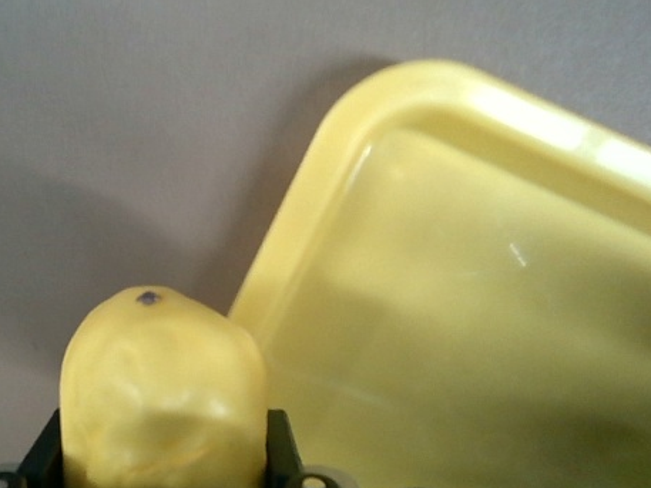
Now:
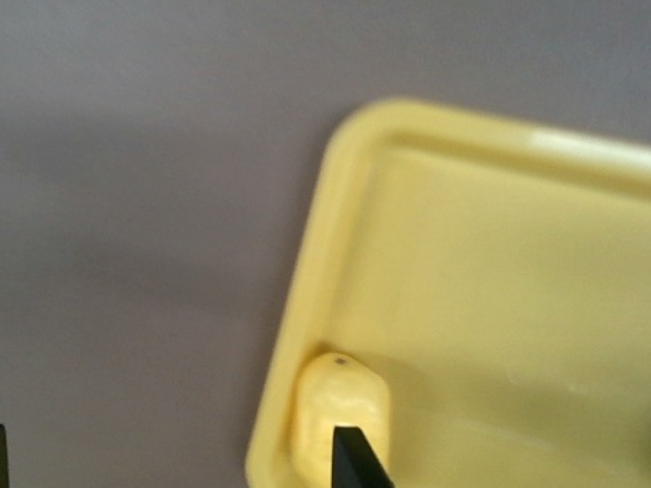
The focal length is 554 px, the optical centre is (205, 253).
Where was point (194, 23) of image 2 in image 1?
out of view
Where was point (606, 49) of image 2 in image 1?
out of view
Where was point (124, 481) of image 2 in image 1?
out of view
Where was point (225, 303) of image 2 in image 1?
hidden
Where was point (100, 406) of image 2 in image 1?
out of view
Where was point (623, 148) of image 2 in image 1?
out of view
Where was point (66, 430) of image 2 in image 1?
out of view
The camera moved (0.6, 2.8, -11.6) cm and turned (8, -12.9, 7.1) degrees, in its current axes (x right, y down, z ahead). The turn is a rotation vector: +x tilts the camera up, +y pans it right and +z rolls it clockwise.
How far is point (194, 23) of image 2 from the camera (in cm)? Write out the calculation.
Same point in image 1: out of view, so can't triangulate
Depth by eye ≈ 32.6 cm
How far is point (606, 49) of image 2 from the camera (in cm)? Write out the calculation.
Same point in image 1: out of view, so can't triangulate
Depth by eye ≈ 26.6 cm
